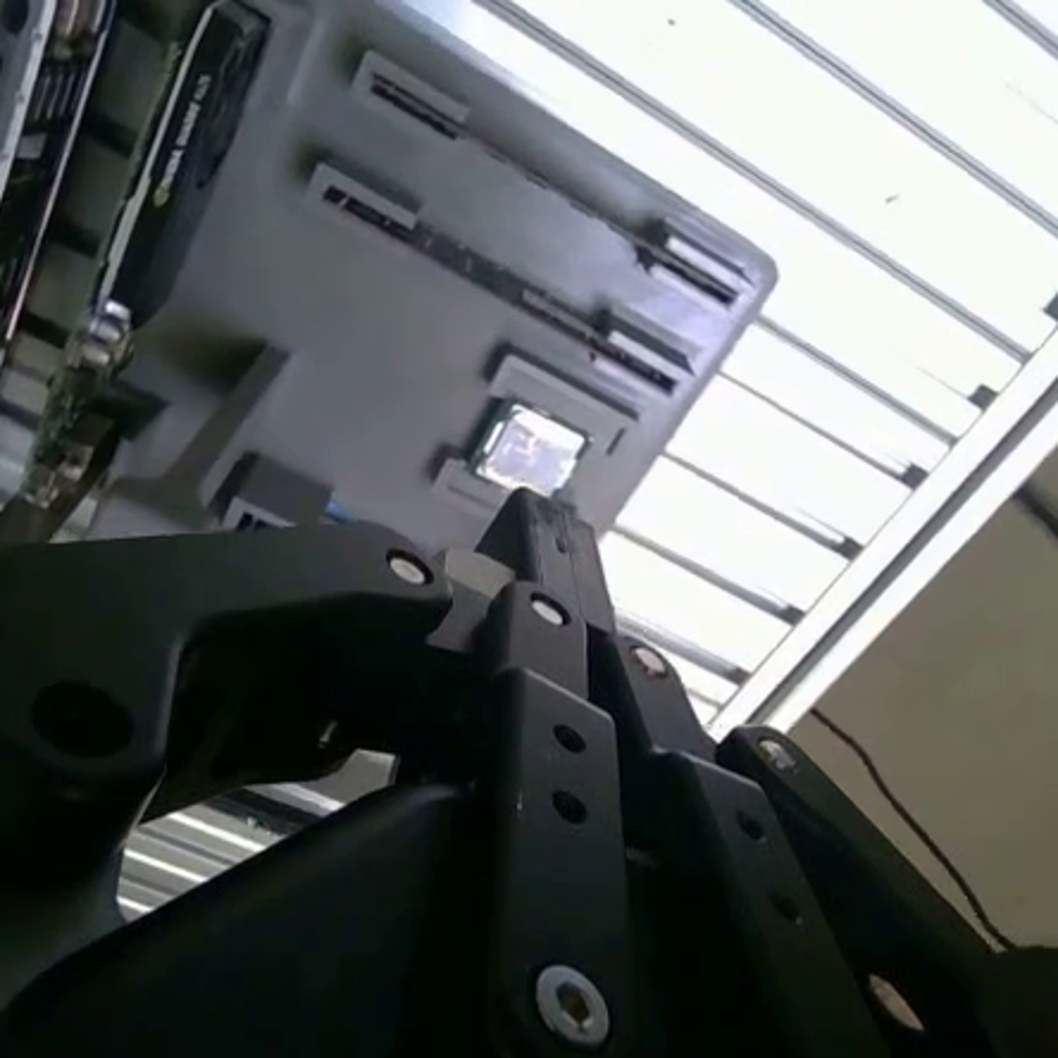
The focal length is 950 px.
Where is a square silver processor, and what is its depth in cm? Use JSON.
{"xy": [527, 451], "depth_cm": 35.8}
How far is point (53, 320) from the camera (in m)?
0.354
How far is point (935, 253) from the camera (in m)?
0.338
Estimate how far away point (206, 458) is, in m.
0.269
